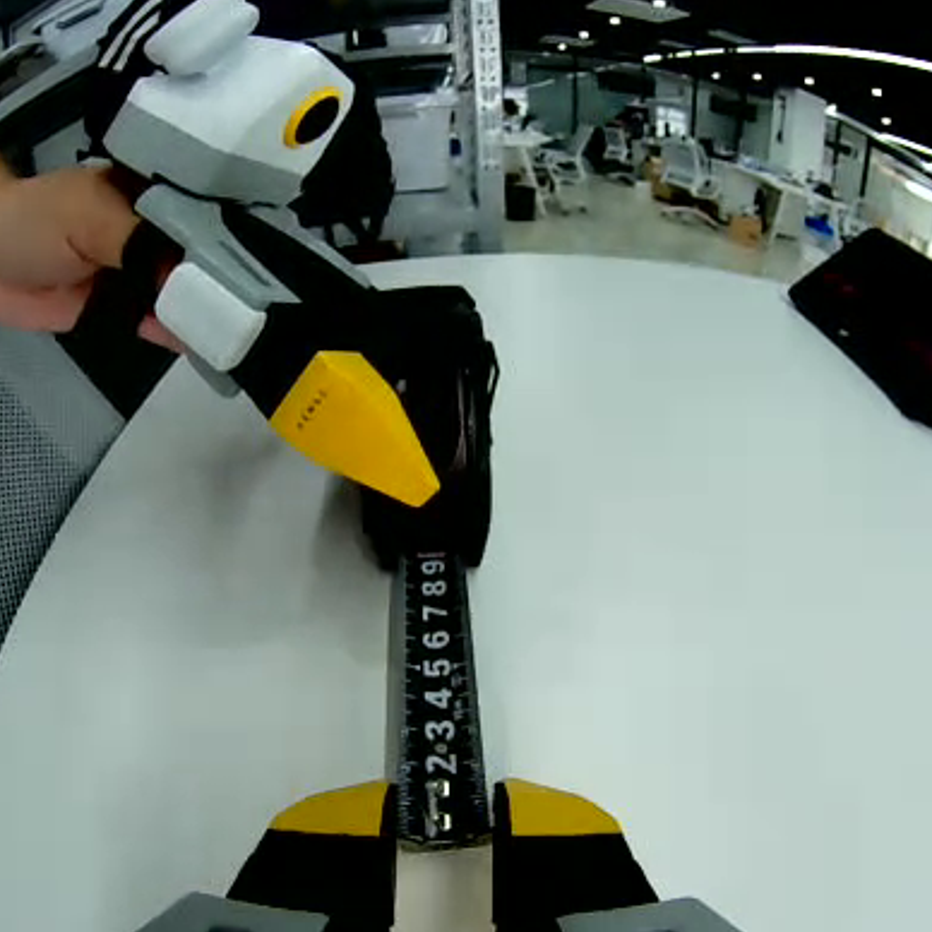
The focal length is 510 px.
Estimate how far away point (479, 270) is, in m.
0.43
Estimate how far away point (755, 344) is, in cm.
32.1
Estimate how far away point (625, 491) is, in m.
0.21
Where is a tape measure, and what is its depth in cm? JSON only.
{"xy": [443, 781], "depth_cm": 11.0}
